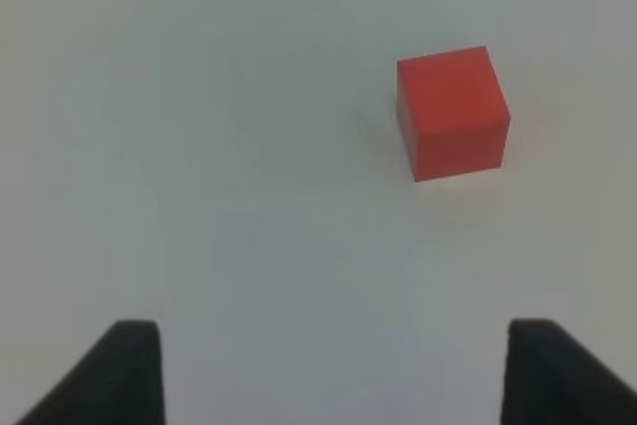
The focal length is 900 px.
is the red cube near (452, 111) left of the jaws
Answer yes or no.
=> no
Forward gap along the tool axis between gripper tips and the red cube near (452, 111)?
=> 0.235 meters
